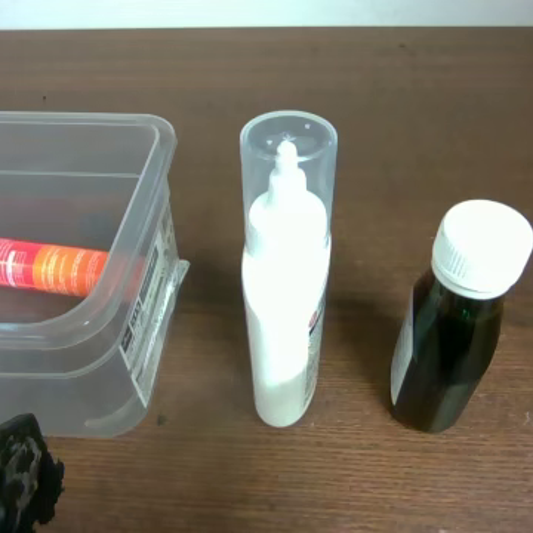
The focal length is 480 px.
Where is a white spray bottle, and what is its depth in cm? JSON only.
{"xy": [289, 138], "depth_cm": 14.9}
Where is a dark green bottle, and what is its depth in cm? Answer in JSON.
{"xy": [483, 243], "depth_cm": 15.4}
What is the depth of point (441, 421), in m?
0.215
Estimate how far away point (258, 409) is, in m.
0.229
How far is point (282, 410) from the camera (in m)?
0.218
